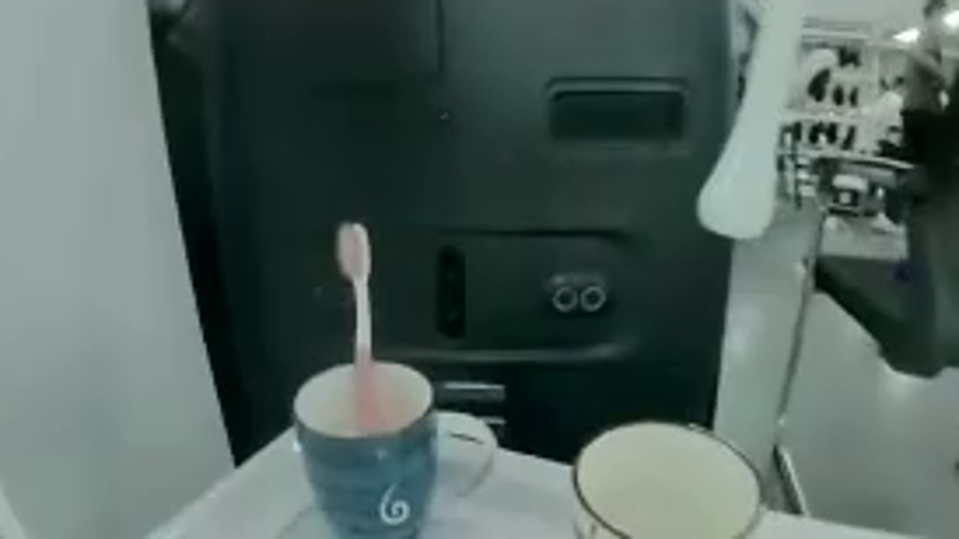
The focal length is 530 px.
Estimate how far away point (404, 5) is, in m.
0.399
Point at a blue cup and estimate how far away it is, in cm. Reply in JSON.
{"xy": [376, 484], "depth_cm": 25.7}
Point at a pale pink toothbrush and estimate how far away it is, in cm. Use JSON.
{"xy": [351, 232], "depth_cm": 31.0}
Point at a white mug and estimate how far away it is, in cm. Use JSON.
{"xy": [670, 509], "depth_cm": 18.5}
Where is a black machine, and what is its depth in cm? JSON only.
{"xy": [453, 29], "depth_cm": 39.9}
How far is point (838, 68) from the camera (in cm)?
375.7
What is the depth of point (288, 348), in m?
0.554
